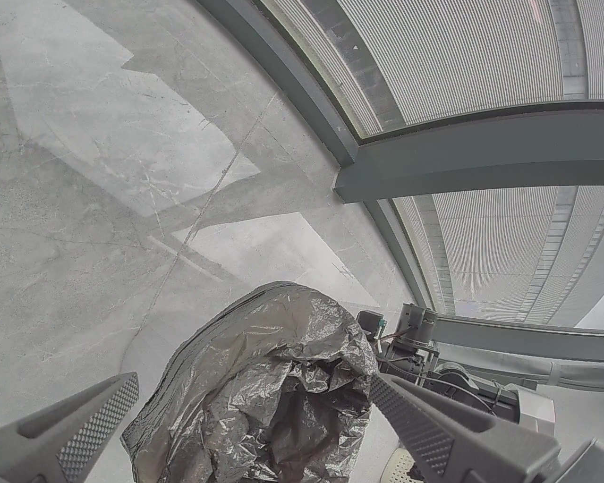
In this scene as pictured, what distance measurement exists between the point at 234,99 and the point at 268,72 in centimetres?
13.5

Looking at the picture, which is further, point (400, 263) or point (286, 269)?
point (400, 263)

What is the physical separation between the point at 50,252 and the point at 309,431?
369 mm

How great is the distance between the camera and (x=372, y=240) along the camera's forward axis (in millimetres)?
813

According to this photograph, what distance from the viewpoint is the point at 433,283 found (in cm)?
121.7

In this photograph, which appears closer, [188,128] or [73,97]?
[73,97]

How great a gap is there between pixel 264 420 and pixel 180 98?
418 millimetres

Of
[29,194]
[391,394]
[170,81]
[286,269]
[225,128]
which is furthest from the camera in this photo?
[286,269]

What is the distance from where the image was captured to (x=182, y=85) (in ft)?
1.055

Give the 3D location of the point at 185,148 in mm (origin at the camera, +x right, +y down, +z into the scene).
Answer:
(-169, -143, 328)

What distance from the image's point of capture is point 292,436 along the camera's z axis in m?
0.239

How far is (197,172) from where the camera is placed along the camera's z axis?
1.128 feet

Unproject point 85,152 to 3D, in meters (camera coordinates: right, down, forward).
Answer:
(-0.257, -0.116, 0.218)

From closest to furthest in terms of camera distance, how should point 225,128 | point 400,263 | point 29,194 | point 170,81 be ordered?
point 29,194 < point 170,81 < point 225,128 < point 400,263

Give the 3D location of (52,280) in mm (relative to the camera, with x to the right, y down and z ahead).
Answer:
(-279, 41, 185)

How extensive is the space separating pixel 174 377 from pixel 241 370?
47 mm

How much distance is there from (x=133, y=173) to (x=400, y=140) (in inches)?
22.75

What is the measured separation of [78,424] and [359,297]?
751 mm

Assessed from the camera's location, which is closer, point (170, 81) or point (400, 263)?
point (170, 81)

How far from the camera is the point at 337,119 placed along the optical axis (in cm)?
58.7

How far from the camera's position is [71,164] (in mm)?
204

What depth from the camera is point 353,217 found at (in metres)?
0.712

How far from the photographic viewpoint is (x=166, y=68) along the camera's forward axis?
299 millimetres
